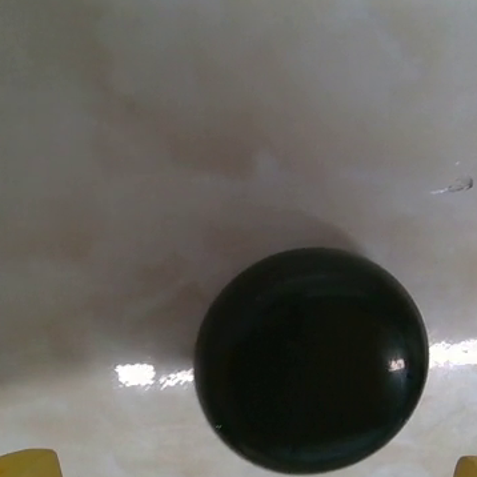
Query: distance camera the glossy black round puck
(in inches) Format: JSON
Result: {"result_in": 4.1}
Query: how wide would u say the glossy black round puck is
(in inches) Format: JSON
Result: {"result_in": 1.9}
